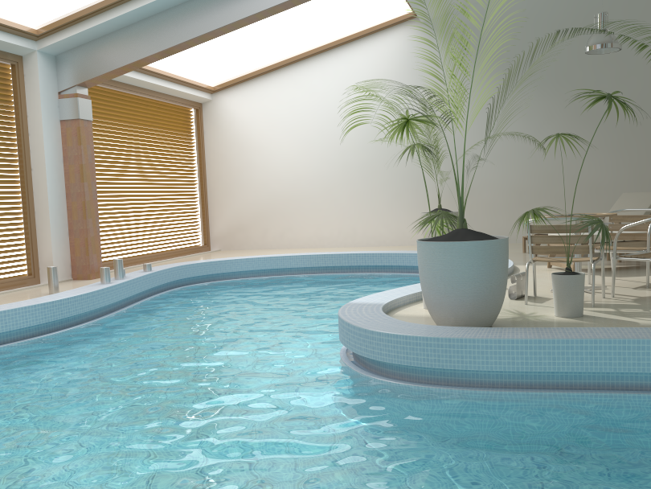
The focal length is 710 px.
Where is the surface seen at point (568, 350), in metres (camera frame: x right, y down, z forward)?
(1.46, 0.63, 4.25)

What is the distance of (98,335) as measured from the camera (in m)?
6.97

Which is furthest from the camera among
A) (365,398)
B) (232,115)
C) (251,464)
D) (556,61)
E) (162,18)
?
(232,115)

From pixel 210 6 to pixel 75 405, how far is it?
6097 mm

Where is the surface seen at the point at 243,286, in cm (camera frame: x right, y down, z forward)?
(-120, 62, 1045)

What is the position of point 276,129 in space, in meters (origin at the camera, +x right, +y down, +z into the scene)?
(-0.98, -2.29, 14.20)

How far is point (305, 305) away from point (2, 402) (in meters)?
4.13

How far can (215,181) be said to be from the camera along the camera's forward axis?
14633mm

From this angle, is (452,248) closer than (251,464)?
No

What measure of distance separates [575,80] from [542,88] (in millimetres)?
568

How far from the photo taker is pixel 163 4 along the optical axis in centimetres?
907

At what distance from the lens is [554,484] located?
296cm

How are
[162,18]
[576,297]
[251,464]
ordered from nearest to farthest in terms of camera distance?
[251,464], [576,297], [162,18]

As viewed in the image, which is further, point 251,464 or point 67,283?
point 67,283

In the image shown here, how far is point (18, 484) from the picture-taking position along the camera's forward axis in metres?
3.25

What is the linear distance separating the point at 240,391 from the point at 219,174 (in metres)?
10.3

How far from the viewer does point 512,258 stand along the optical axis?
33.4ft

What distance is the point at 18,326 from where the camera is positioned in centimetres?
679

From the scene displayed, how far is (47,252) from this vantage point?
31.4ft

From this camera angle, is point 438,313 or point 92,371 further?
point 92,371

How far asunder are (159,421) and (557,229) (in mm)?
3621

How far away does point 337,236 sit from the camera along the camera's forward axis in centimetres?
1401

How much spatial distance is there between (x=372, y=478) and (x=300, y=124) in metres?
11.5
